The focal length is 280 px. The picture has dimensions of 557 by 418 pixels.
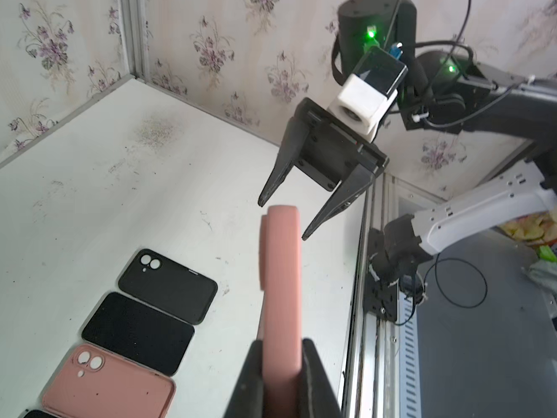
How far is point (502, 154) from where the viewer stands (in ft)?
2.318

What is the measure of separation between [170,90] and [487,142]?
0.891m

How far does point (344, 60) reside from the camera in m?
0.278

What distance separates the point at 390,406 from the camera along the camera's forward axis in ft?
1.606

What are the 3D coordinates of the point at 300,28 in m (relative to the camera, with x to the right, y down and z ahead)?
(0.052, -0.397, 0.645)

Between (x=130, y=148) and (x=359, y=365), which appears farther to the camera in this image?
(x=130, y=148)

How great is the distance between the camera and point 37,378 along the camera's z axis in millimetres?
391

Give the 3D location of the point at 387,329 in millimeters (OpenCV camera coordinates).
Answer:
(214, 218, 564)

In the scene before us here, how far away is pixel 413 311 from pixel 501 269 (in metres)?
0.352

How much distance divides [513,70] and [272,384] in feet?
2.542

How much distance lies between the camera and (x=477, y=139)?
701 millimetres

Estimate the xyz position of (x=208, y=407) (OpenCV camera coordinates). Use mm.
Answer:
(-100, 264, 424)

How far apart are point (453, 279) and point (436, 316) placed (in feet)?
0.404

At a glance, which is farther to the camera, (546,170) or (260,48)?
(260,48)

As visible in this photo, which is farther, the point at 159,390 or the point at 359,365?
the point at 359,365

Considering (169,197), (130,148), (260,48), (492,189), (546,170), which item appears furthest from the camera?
(260,48)

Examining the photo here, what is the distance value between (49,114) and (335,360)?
762mm

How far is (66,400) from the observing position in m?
0.384

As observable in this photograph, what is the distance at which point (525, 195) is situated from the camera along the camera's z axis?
394 mm

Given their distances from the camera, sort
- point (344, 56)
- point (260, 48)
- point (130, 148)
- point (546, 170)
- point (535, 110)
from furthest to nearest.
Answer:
point (260, 48) > point (130, 148) > point (546, 170) > point (535, 110) > point (344, 56)

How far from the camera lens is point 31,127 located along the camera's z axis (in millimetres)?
600

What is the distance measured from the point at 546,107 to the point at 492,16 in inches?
14.50

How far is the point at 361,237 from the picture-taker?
26.74 inches
